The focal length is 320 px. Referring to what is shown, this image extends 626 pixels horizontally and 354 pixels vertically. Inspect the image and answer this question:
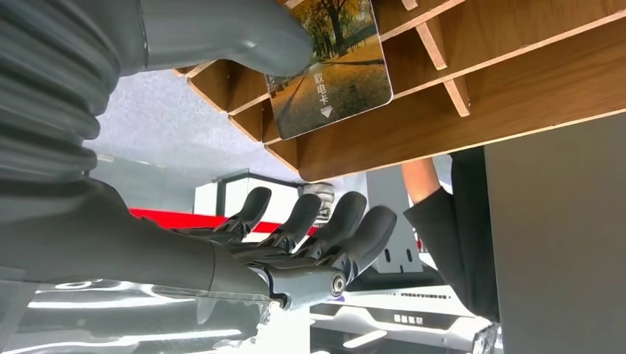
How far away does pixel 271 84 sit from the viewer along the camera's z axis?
13.1 cm

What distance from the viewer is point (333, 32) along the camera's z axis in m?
0.111

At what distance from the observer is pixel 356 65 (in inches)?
4.31

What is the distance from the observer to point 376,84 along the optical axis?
0.352 feet

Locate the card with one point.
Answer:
(336,70)

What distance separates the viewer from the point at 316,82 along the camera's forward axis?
0.119 metres

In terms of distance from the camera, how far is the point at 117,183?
2.973 meters
